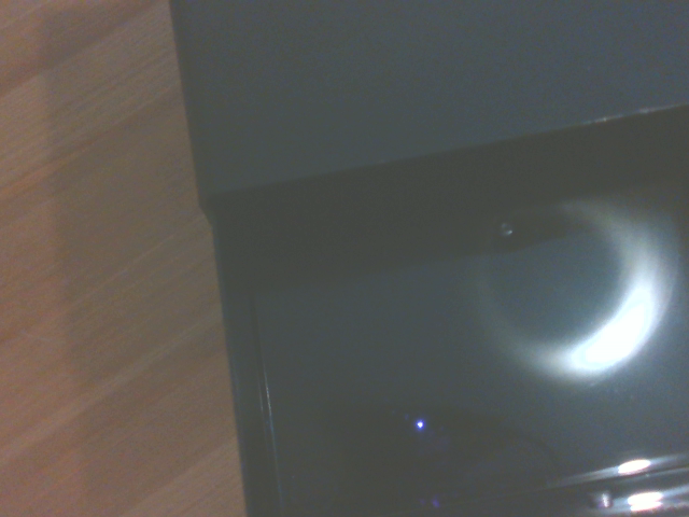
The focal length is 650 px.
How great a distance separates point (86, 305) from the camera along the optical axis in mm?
295

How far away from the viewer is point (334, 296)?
28.6 centimetres

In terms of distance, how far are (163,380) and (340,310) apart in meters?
0.084

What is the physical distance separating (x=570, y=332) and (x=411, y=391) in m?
0.072

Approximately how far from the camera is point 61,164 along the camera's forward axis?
311mm

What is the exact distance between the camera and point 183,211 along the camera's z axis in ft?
1.006

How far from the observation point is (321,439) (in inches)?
10.79

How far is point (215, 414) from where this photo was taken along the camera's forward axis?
284mm

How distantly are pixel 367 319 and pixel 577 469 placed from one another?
10.5 cm

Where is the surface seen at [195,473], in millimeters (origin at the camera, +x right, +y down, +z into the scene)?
(-62, 88, 278)

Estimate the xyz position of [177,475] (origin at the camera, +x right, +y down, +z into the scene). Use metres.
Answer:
(-0.069, 0.089, 0.277)

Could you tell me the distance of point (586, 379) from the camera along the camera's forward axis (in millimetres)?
275

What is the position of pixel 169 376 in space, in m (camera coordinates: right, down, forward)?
(-0.076, 0.049, 0.288)

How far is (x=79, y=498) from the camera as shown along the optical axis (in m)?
0.275

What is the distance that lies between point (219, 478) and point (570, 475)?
145 mm

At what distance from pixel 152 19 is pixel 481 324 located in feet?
0.727

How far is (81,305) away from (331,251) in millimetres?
115

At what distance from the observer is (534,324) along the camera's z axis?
0.280 metres
